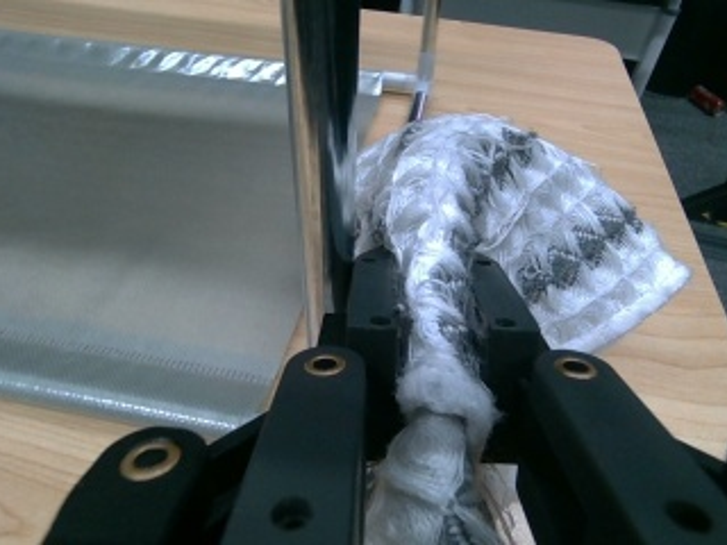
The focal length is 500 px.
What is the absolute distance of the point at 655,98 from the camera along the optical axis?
1.775 meters

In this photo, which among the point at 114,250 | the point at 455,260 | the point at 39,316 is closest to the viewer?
the point at 455,260

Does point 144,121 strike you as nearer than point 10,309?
No

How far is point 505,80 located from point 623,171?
0.418ft

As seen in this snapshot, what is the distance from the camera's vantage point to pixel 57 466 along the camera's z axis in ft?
0.504

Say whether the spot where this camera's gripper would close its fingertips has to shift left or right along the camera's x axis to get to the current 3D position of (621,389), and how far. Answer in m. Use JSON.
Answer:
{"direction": "right", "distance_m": 0.022}

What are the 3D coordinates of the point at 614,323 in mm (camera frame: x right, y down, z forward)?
(71, 15, 137)

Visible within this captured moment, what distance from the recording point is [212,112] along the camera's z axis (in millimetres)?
313

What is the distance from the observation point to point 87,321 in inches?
7.61

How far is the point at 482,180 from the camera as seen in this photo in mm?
120

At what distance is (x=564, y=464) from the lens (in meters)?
0.060

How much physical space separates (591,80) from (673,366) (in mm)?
266

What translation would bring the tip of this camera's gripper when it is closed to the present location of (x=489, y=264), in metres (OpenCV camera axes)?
(0.013, -0.008, -0.011)

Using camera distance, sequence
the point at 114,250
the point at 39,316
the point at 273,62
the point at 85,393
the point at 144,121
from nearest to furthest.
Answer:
the point at 85,393 < the point at 39,316 < the point at 114,250 < the point at 144,121 < the point at 273,62

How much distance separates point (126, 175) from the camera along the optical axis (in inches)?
10.30

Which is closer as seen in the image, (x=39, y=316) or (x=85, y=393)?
(x=85, y=393)

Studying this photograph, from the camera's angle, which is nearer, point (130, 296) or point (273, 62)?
point (130, 296)

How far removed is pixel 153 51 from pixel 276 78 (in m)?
0.105

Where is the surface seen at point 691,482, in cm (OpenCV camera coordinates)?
(3.4, 2.2, 5.0)

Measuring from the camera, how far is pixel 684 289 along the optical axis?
21.3cm

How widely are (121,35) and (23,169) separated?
0.633ft

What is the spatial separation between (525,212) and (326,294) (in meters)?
0.062

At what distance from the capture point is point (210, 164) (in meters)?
0.272

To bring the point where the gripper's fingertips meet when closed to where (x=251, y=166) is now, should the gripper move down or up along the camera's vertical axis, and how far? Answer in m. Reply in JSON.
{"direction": "up", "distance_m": 0.064}

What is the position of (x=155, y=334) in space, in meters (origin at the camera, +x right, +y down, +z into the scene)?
(-0.079, 0.024, 0.190)

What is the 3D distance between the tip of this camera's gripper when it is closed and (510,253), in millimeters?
32
